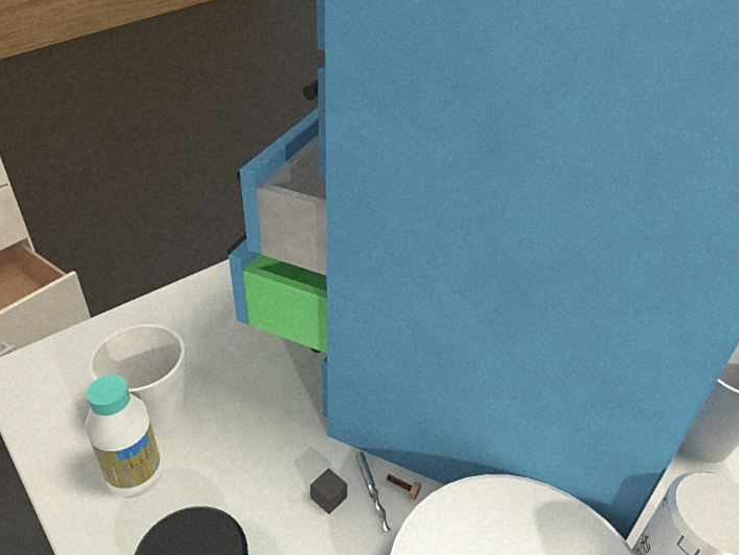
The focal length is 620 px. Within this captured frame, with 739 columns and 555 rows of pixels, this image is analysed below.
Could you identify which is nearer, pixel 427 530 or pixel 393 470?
pixel 427 530

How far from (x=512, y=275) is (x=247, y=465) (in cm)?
31.0

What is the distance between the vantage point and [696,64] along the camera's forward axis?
28.5 cm

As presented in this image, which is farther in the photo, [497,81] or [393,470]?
[393,470]

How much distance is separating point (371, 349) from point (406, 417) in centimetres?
7.3

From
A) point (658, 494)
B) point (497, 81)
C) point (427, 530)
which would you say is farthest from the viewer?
point (658, 494)

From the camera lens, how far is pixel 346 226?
0.428 m

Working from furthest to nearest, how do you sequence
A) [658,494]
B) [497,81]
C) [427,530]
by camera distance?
[658,494] > [427,530] > [497,81]

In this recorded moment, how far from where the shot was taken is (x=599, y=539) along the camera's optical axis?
1.564 ft

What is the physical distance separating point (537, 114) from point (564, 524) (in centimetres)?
32.9

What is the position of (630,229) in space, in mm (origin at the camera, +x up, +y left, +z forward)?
(27, -143, 344)

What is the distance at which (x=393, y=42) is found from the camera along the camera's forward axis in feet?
1.108

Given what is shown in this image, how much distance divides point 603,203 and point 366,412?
28.6cm

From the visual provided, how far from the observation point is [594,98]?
1.023 ft

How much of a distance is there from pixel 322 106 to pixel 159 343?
31.2 cm

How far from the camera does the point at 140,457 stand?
50.7cm

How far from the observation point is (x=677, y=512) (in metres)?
0.409

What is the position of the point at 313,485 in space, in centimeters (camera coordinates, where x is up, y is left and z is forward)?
(-17.4, 4.7, 52.3)

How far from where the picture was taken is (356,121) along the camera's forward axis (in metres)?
0.376

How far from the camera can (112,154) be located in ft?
8.586

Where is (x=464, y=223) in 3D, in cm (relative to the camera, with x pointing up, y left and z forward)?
(3.3, -5.9, 38.7)

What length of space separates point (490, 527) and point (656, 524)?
0.127 metres

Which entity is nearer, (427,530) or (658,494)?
(427,530)
